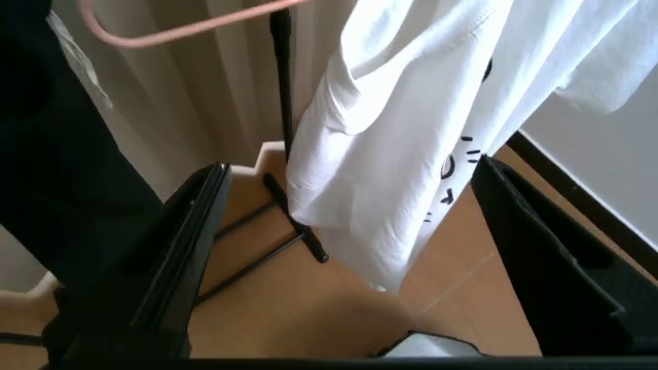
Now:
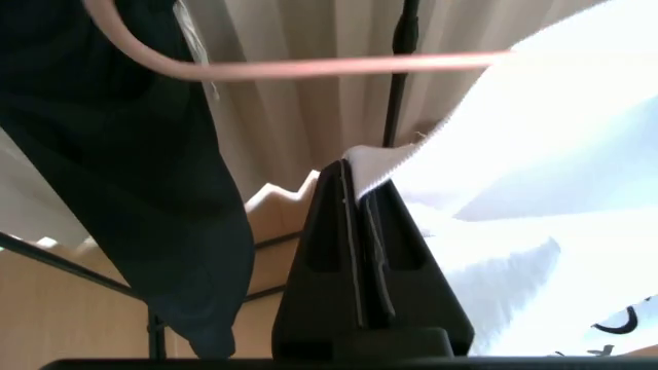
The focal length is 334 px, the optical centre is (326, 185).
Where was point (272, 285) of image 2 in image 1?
[209, 287]
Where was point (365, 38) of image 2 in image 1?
[243, 29]
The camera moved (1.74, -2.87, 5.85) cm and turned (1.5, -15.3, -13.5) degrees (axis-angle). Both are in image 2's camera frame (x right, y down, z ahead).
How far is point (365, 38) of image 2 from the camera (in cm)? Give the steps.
In image 1: (243, 29)
Lens distortion: small
Corrected for the turn = (243, 29) rotated by (-1.5, 15.3, 13.5) degrees = (370, 37)
Parallax in x = 370 - 365 = 5 px, too small to triangulate
Estimated depth ~ 75.8 cm
